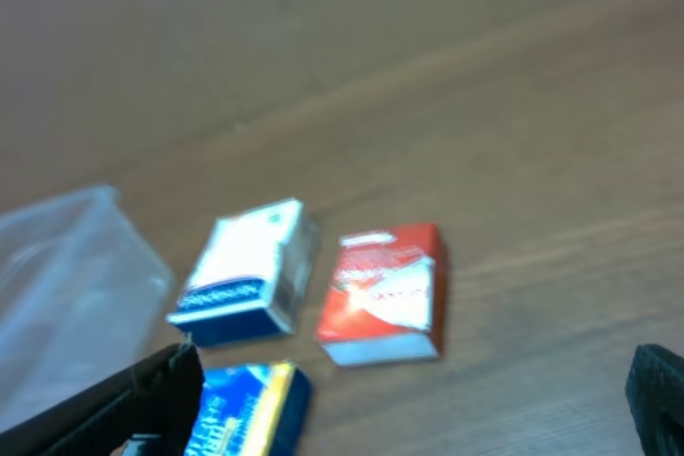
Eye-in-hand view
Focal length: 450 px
> Which way, and how far, should the hand shift sideways to be centered on the red Panadol box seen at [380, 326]? I need it in metres. Digits only. Positive means right.
-0.017
> gripper pushed 0.2m where it points... still short of the red Panadol box? Return a boolean.
False
